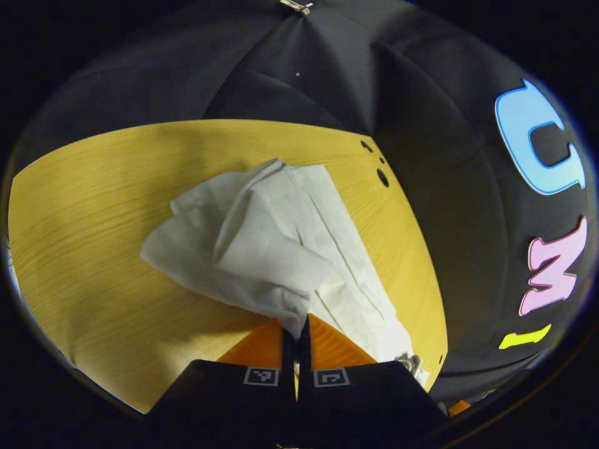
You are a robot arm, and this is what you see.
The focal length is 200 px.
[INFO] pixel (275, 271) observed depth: 15.6 cm.
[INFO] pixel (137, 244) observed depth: 9.8 cm.
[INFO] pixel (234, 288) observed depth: 13.3 cm.
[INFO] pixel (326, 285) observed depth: 18.2 cm.
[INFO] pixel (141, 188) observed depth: 10.8 cm.
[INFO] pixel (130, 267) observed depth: 8.9 cm.
